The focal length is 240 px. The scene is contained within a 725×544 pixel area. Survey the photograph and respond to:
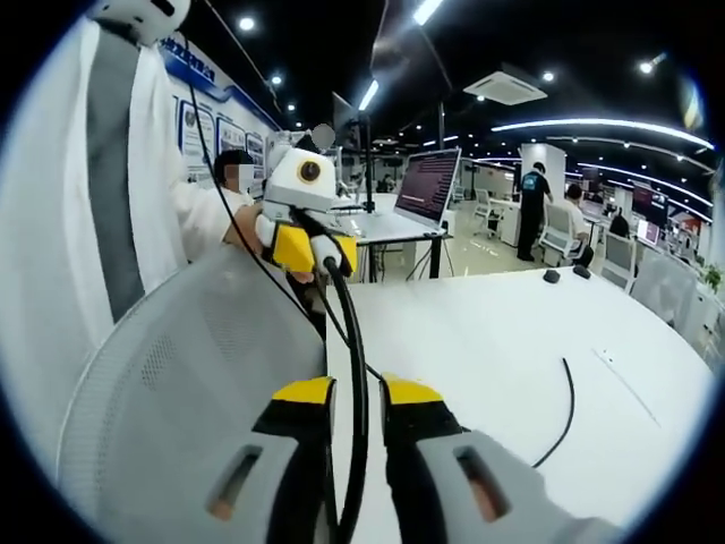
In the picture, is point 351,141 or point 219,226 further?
point 351,141

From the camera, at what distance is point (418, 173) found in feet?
2.559

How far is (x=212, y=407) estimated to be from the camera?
171 mm

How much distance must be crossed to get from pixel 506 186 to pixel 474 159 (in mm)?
1070

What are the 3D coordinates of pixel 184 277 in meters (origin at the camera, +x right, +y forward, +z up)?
(-0.190, 0.203, -0.004)

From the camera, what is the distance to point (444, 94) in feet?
1.379

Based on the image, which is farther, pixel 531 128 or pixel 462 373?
pixel 531 128

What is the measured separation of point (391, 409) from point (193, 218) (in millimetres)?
339

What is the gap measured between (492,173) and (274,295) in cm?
625.4

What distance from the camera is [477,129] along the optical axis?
4.501 m

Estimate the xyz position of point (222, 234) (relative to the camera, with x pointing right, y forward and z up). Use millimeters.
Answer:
(-192, 285, 54)

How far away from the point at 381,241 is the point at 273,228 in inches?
16.93

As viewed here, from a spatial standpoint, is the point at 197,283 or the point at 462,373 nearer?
the point at 197,283

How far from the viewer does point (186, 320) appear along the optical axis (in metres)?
0.188

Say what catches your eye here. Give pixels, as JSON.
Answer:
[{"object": "cable", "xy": [352, 329]}]

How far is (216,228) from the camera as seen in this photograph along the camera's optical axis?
11.05 inches

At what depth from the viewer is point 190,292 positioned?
0.206 meters

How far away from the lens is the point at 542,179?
2.437m
